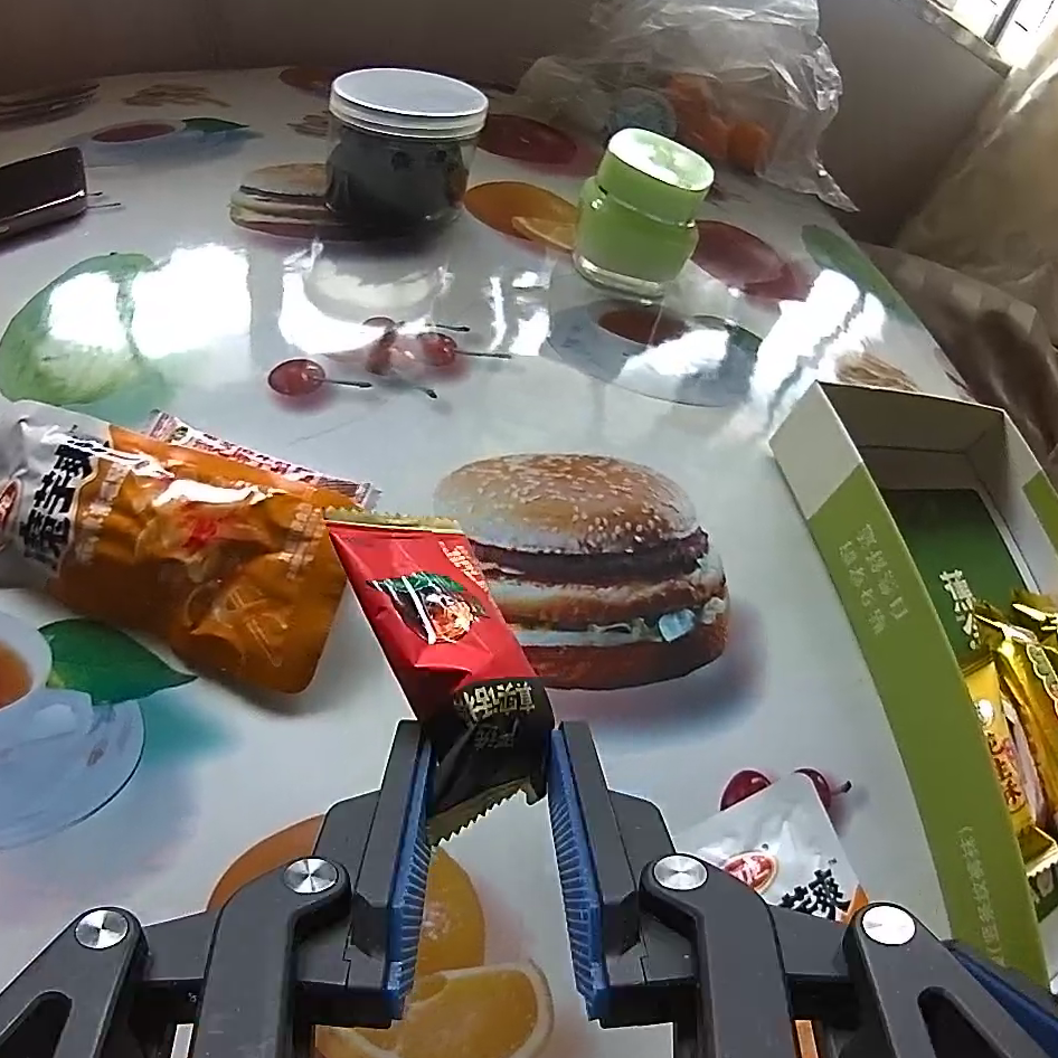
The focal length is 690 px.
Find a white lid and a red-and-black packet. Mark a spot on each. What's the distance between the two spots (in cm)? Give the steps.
White lid: at (393, 103), depth: about 23.8 cm
Red-and-black packet: at (462, 668), depth: about 11.5 cm
Gap across the image: about 21.3 cm
Depth gap = 23.8 - 11.5 = 12.3 cm
Total distance = sqrt(gap across the image^2 + depth gap^2) = sqrt(21.3^2 + 12.3^2) = 24.6 cm
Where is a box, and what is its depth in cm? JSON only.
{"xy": [915, 491], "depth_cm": 25.9}
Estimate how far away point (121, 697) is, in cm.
15.2
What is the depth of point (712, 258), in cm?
33.2
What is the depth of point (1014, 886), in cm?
13.9
